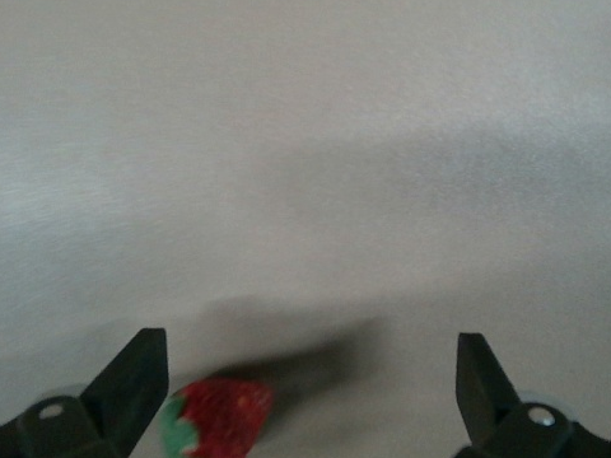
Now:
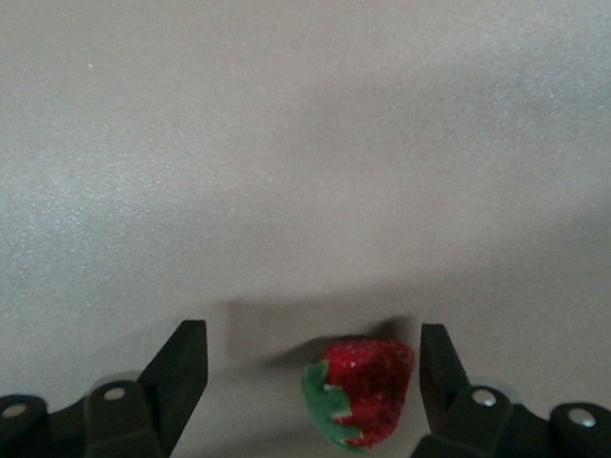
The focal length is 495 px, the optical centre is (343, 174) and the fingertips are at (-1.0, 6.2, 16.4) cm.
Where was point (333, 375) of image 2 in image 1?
[188, 409]
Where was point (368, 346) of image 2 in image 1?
[225, 385]
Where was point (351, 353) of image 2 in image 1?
[208, 390]
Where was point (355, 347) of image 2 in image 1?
[212, 386]
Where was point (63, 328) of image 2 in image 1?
out of view
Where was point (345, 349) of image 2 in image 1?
[203, 386]
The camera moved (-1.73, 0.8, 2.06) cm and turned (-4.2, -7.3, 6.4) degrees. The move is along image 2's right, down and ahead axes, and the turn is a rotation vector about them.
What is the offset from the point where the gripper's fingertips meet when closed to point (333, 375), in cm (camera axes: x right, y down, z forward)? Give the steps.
Same point in image 1: (188, 409)
Lens distortion: small
With the camera's turn undone = (188, 409) rotated by (4.2, 7.3, -6.4) degrees = (282, 372)
Parallax in x = 282 - 333 = -51 px
Pixels from centre = 282 - 343 = -61 px
Depth = (focal length × move right - pixels from centre × move ahead) / parallax = (495 × (-1.73) - (-61) × 2.06) / (-51) = (-856.35 - (-125.66)) / (-51) = -730.69 / (-51) = 14.3 cm
Right of the camera = (x - centre x) × depth / focal length = (333 - 343) × 14.3 / 495 = -0.3 cm
Down from the camera = (y - centre y) × depth / focal length = (375 - 174) × 14.3 / 495 = 5.8 cm
Offset = (right, down, depth) - fingertips = (-0.3, 5.8, 14.3) - (-1.0, 6.2, 16.4) = (0.7, -0.4, -2.1) cm
Between the fingers? yes
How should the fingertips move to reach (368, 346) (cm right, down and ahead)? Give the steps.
Same point in image 1: (225, 385)
Lens distortion: small
With the camera's turn undone = (225, 385) rotated by (4.2, 7.3, -6.4) degrees = (313, 348)
Parallax in x = 313 - 368 = -55 px
Pixels from centre = 313 - 343 = -30 px
Depth = (focal length × move right - pixels from centre × move ahead) / parallax = (495 × (-1.73) - (-30) × 2.06) / (-55) = (-856.35 - (-61.8)) / (-55) = -794.55 / (-55) = 14.4 cm
Right of the camera = (x - centre x) × depth / focal length = (368 - 343) × 14.4 / 495 = 0.7 cm
Down from the camera = (y - centre y) × depth / focal length = (346 - 174) × 14.4 / 495 = 5.0 cm
Offset = (right, down, depth) - fingertips = (0.7, 5.0, 14.4) - (-1.0, 6.2, 16.4) = (1.7, -1.2, -2.0) cm
Between the fingers? maybe
